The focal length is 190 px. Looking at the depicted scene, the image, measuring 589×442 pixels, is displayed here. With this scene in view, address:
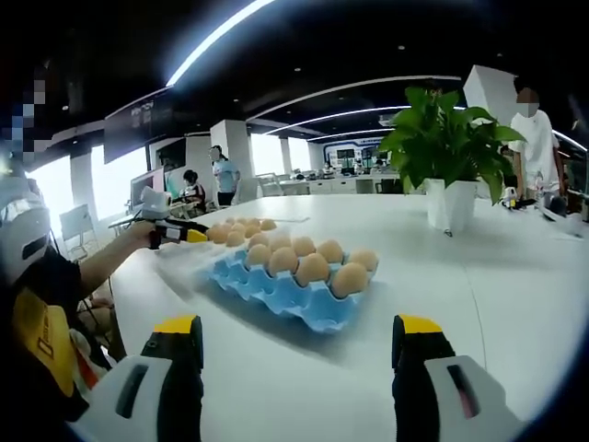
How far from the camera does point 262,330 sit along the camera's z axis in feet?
0.634

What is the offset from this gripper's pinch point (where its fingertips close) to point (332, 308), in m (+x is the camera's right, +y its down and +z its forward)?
(0.026, 0.031, 0.063)

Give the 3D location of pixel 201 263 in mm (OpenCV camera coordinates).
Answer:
(-170, 65, 307)

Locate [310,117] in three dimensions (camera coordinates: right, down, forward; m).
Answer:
(0.365, -3.073, 4.791)

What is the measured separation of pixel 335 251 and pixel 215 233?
292mm

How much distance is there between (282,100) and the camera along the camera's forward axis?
11.542ft

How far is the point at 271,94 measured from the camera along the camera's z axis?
313.7cm

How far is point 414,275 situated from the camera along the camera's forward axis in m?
0.246

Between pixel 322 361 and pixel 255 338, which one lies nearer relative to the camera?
pixel 322 361

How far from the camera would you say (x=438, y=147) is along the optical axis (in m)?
0.301

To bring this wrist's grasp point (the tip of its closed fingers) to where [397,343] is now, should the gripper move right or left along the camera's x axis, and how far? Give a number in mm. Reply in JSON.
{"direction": "right", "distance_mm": 40}

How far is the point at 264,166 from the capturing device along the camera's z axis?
534.0cm

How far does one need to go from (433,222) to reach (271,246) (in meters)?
0.416

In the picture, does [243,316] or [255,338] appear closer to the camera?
[255,338]

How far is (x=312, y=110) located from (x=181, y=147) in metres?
3.645

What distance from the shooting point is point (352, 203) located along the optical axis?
2.664 feet

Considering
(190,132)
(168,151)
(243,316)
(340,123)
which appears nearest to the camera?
(243,316)

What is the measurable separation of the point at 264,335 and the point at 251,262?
115mm

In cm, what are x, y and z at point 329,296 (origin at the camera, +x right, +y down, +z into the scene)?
(3.5, 7.4, 19.5)

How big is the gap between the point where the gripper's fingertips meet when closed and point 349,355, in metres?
0.075

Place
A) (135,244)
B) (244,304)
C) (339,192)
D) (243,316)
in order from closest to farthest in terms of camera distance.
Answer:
1. (243,316)
2. (244,304)
3. (135,244)
4. (339,192)

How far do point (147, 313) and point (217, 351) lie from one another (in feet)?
0.519

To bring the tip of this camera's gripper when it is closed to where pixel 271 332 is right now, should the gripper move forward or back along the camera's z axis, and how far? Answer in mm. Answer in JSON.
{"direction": "forward", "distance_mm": 61}

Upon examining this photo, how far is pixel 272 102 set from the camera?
354.5 cm

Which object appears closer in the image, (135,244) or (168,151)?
(135,244)

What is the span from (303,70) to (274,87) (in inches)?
28.74

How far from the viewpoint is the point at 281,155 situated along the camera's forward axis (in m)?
5.468
